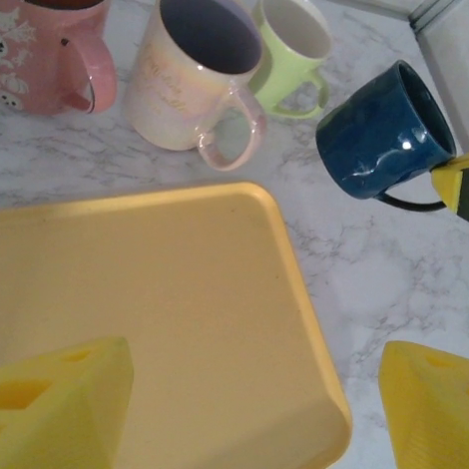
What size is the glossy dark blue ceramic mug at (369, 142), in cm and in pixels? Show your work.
Actual size: about 10.7 cm
Edges: (327, 168), (435, 103)
Apparent size = sqrt((435 - 327)^2 + (168 - 103)^2) = 126 px
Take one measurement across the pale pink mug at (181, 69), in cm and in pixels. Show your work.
Actual size: about 9.1 cm
Edges: (137, 55), (250, 93)
Apparent size = sqrt((250 - 137)^2 + (93 - 55)^2) = 119 px
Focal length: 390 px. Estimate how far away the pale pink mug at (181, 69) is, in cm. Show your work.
Distance = focal length * actual size / apparent size = 390 * 9.1 / 119 = 29.8 cm
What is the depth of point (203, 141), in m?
0.358
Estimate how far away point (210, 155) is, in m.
0.361
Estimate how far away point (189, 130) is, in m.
0.338
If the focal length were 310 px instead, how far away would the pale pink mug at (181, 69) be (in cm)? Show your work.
Distance = focal length * actual size / apparent size = 310 * 9.1 / 119 = 23.7 cm
